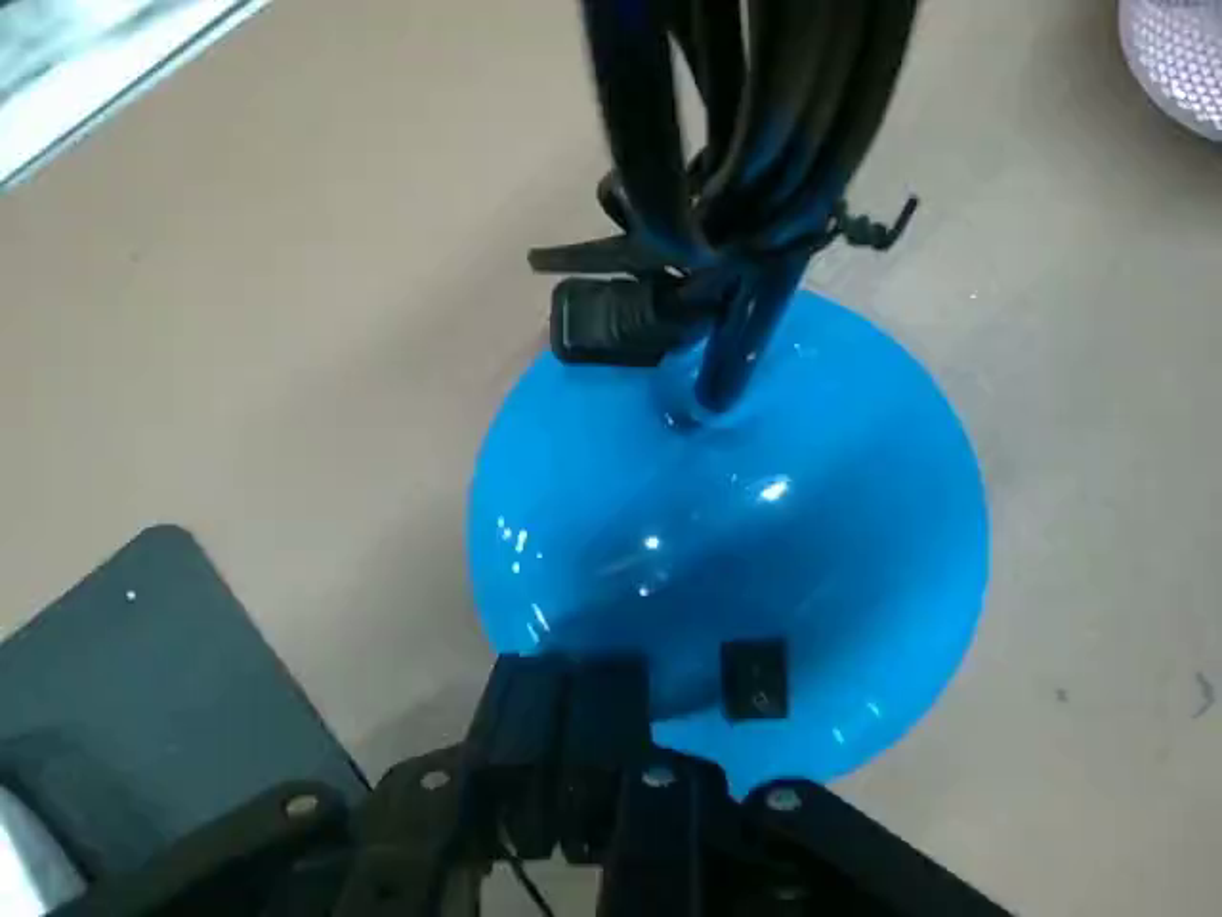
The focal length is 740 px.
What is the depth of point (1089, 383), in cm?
20.6
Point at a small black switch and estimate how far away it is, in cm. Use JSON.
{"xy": [758, 677], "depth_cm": 16.6}
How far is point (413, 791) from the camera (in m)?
0.095
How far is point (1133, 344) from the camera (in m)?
0.207
